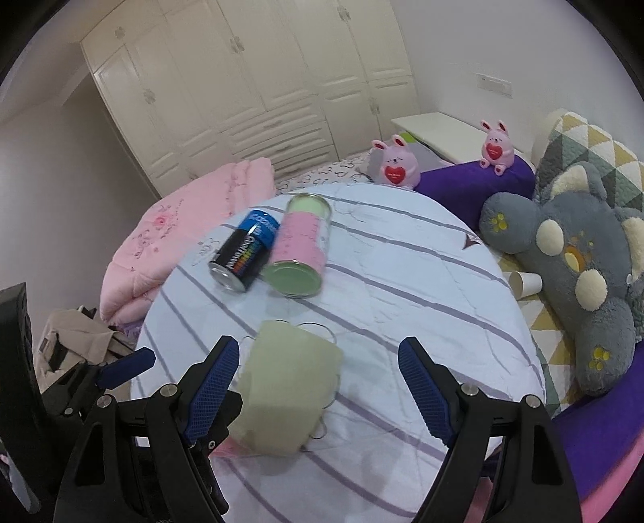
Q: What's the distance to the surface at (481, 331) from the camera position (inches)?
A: I'd say 7.6 in.
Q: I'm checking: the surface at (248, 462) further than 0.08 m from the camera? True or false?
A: True.
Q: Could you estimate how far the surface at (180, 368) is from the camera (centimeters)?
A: Roughly 27.7 cm from the viewpoint.
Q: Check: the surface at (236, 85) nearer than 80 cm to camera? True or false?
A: False.
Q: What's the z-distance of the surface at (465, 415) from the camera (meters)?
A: 0.061 m, roughly.
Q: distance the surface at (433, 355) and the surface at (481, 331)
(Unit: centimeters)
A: My estimate is 5.5 cm.
